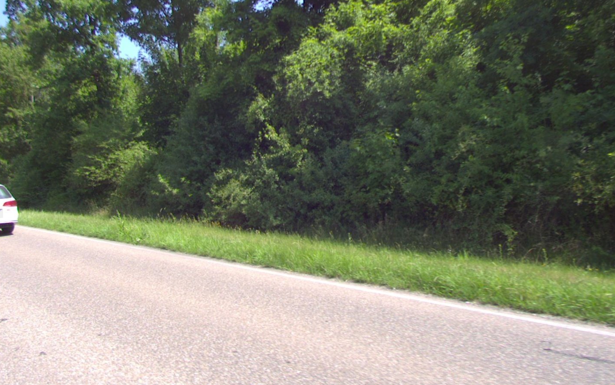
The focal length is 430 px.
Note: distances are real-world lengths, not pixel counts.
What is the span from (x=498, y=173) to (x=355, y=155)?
3.99 meters

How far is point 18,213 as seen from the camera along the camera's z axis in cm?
999

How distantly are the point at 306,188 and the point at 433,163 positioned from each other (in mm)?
3464

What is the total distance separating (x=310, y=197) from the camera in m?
11.8

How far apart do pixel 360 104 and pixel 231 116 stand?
4461mm

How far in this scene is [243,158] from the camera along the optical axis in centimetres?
1494

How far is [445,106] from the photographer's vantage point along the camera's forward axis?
1098 cm

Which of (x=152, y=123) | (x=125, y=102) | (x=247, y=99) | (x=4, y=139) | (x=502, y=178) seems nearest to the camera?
(x=502, y=178)

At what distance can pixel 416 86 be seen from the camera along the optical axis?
13.3 m

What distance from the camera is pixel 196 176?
1465 centimetres

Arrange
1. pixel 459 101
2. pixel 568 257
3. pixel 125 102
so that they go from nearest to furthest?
pixel 568 257 → pixel 459 101 → pixel 125 102

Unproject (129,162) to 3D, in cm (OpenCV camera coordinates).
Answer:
(-768, -127, 1802)

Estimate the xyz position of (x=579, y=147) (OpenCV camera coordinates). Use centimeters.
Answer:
(555, -91, 931)

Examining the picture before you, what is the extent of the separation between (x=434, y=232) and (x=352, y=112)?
16.2 feet

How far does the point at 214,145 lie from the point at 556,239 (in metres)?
10.3

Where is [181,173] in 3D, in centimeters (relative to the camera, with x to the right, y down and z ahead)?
(-461, -67, 1538)

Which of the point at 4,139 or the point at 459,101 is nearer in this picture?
the point at 459,101

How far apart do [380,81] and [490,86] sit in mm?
3014

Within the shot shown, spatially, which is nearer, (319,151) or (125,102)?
(319,151)

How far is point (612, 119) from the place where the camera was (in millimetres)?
9925

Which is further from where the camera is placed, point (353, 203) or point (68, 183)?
point (68, 183)

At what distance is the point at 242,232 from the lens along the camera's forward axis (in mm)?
11468

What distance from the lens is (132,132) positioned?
1968cm
